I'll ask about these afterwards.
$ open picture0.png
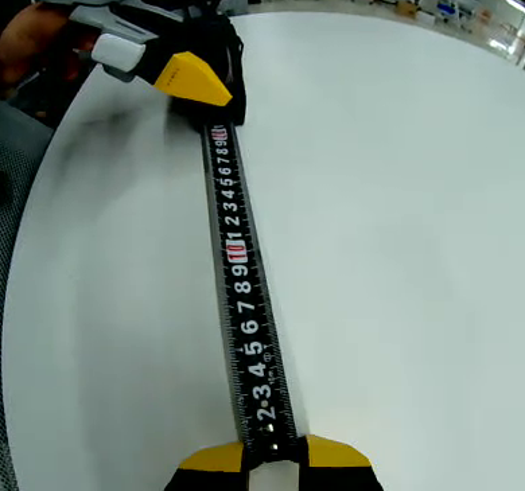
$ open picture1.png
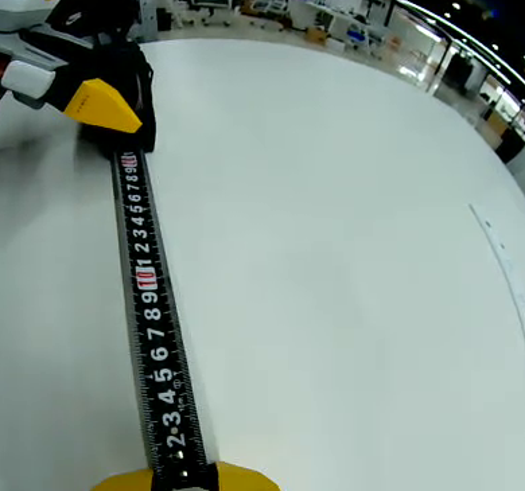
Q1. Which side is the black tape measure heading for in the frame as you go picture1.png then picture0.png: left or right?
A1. right

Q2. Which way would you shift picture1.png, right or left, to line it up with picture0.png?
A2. right

